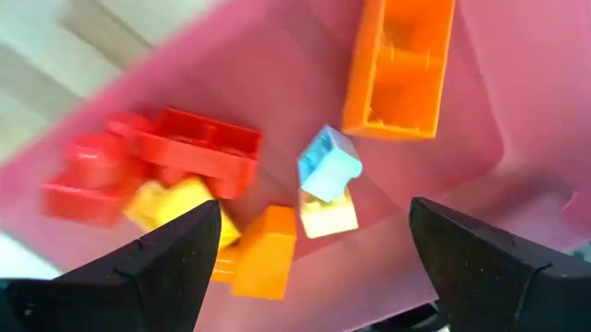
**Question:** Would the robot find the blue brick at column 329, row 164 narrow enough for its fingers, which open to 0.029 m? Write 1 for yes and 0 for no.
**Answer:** 0

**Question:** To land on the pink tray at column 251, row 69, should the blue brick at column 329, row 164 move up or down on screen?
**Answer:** up

